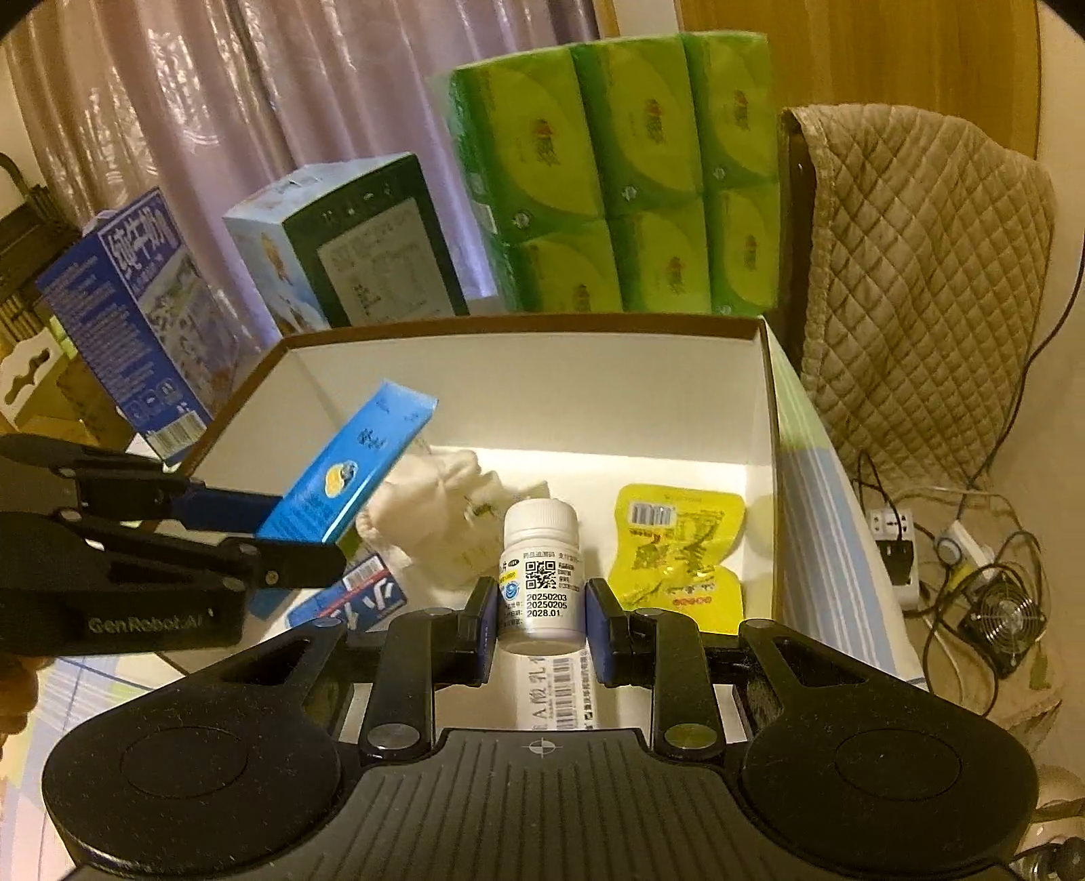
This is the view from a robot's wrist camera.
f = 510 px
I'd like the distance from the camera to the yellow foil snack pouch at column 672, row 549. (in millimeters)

274 mm

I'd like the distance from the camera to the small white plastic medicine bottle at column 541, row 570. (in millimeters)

123 mm

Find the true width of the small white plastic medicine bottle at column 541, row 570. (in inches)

0.9 in

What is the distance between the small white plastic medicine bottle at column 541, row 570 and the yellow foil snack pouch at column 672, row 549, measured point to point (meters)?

0.169 m

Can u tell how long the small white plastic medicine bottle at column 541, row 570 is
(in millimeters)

41 mm

